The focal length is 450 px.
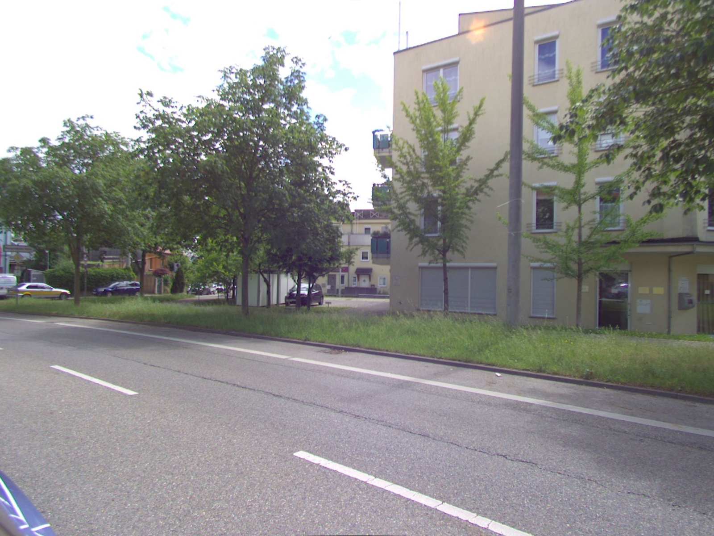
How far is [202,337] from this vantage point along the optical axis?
1231 cm

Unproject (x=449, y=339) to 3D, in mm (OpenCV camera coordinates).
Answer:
(2031, 1523, 9779)

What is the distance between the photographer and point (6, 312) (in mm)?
21233

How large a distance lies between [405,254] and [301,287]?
5.33 metres

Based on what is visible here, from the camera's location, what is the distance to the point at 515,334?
970cm

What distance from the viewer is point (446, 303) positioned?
53.2 feet

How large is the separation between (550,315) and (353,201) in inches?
356

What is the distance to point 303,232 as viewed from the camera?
13.9 metres

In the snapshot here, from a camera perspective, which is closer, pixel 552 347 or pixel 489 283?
pixel 552 347

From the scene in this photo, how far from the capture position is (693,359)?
23.8ft

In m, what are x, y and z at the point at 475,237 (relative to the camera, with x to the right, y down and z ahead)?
(5.00, -1.26, 18.83)

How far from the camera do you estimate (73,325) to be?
15.4 m

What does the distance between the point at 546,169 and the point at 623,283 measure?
498 cm

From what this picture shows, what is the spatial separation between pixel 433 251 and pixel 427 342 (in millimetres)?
7895

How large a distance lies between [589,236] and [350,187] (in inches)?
297

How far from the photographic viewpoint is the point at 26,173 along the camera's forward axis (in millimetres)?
18397

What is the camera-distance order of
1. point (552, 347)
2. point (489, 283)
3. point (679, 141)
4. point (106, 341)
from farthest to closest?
1. point (489, 283)
2. point (106, 341)
3. point (552, 347)
4. point (679, 141)

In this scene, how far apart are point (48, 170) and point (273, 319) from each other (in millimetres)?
11434

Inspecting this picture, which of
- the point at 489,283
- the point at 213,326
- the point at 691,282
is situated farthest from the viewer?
the point at 489,283

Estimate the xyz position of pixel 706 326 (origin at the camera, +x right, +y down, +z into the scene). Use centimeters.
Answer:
(1225, 198, 1561)

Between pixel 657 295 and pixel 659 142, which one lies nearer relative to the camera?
pixel 659 142

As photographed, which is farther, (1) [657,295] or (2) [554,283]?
(2) [554,283]

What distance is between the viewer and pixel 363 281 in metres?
51.2
